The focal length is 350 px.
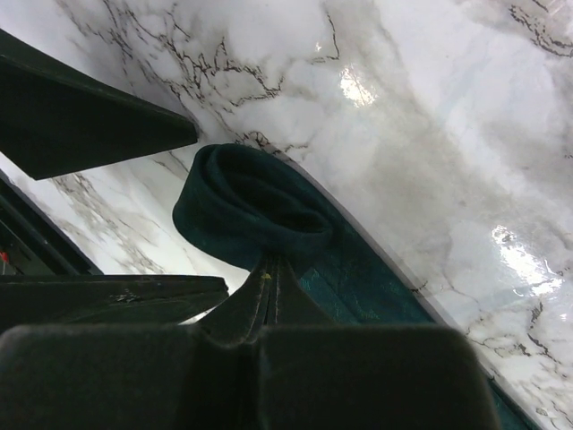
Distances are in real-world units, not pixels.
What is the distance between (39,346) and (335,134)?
0.388 feet

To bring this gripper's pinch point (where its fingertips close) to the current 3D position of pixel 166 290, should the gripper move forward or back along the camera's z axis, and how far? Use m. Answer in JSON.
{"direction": "back", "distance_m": 0.036}

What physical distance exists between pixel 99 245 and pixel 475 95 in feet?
0.850

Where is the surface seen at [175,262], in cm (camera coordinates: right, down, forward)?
(-7.4, 3.0, 22.7)

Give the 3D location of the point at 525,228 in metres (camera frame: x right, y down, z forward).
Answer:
(0.082, 0.004, 0.120)

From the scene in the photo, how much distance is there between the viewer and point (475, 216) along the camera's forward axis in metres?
0.126

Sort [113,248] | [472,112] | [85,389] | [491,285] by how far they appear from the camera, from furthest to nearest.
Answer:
1. [113,248]
2. [491,285]
3. [472,112]
4. [85,389]

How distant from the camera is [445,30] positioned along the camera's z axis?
0.103m

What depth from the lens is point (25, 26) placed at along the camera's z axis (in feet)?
0.596

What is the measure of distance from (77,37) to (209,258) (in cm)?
13.1

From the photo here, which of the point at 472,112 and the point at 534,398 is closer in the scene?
the point at 472,112

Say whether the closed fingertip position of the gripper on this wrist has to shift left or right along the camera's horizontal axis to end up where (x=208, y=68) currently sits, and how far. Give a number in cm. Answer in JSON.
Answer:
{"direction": "left", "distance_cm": 2.7}

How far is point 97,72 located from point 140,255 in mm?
121

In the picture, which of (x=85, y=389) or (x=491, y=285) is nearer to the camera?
(x=85, y=389)

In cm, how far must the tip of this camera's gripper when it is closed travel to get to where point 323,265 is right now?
2.4

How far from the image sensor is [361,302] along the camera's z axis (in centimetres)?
16.0

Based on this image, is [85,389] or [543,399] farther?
[543,399]

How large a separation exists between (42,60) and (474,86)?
147 mm

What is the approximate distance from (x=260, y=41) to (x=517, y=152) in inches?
3.78

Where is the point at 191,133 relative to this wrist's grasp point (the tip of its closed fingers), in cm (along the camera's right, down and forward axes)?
(-3.8, -5.7, 1.0)

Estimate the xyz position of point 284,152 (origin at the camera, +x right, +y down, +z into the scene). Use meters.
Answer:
(-0.002, -0.027, 0.149)

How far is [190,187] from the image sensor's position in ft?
0.464

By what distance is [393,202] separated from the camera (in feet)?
0.451

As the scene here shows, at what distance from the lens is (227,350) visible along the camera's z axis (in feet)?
0.133

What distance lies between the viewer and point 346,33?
11.6 cm

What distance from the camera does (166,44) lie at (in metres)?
0.149

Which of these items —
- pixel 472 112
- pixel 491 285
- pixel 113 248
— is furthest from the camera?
pixel 113 248
